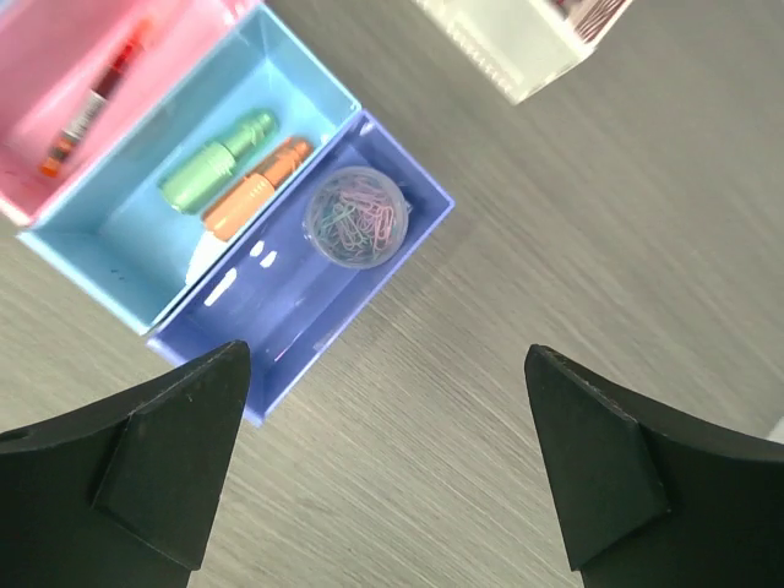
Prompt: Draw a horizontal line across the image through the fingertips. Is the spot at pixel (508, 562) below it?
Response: Yes

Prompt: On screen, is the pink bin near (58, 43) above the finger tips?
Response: Yes

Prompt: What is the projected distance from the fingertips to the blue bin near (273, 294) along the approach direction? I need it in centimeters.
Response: About 12.6 centimetres

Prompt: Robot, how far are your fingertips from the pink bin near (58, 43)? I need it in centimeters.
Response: About 26.7 centimetres

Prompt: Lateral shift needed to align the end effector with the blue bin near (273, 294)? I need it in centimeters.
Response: 7.9 centimetres left

